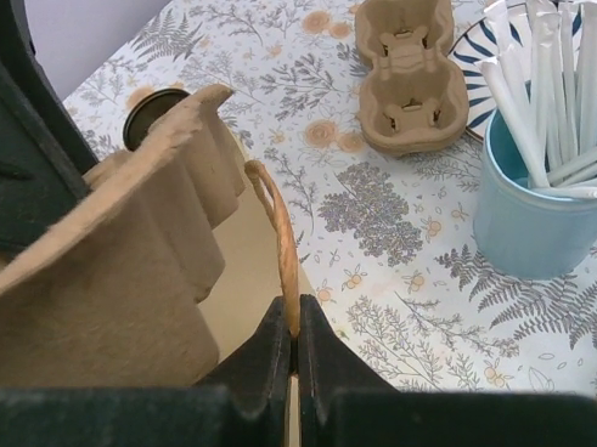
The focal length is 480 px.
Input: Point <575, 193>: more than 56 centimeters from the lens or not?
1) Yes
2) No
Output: 2
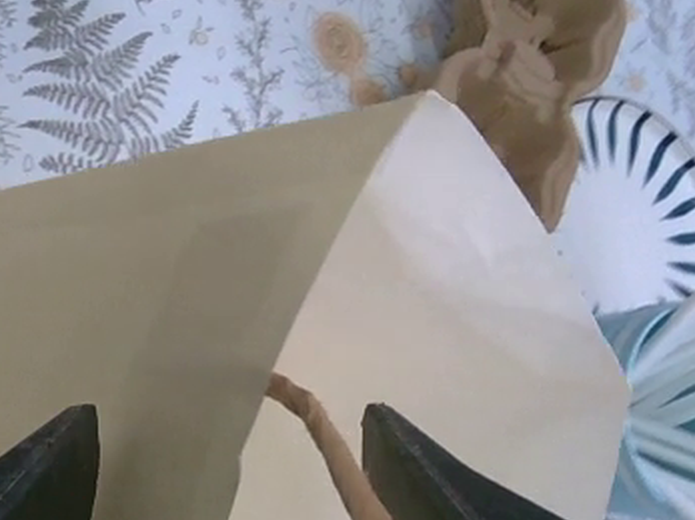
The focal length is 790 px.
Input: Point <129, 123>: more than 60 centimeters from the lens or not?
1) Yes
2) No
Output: 2
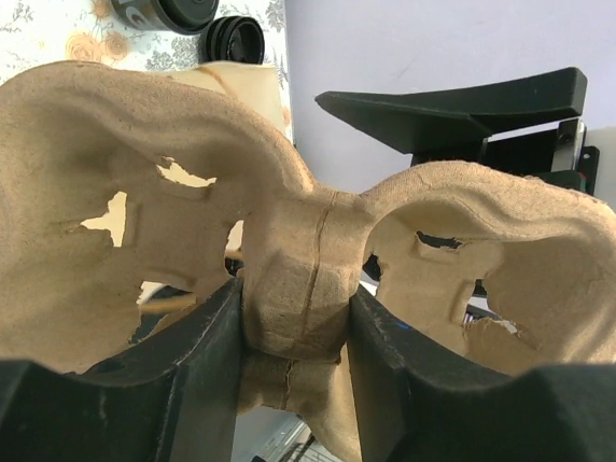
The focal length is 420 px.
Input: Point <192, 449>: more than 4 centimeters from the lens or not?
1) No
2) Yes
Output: 2
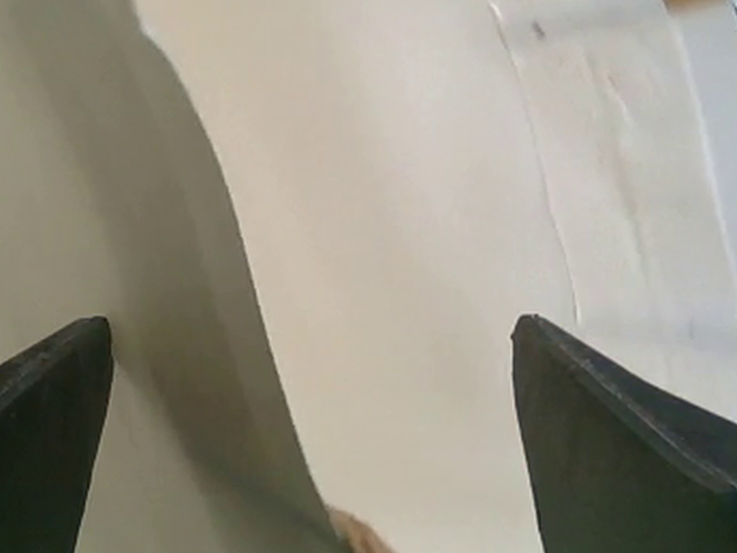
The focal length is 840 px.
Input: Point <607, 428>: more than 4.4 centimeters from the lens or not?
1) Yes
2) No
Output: 1
